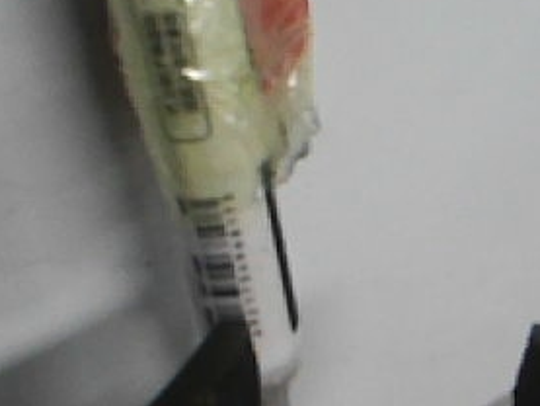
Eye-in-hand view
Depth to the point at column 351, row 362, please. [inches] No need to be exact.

7

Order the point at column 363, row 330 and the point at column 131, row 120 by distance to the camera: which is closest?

point at column 131, row 120

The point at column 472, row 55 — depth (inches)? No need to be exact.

6

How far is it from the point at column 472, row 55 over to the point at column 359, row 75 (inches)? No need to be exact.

1

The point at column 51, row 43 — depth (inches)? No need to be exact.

5

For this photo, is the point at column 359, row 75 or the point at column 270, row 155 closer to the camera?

point at column 270, row 155

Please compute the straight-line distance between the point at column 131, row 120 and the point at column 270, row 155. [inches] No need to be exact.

1

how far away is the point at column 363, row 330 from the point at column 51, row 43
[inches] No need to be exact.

3

